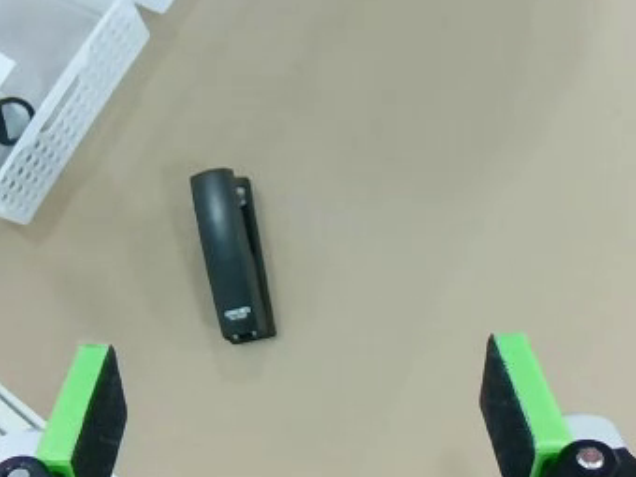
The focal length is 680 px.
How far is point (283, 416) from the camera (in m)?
0.438
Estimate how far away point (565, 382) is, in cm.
40.7
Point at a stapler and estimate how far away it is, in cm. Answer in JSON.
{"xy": [229, 257], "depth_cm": 43.9}
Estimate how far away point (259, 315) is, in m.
0.433
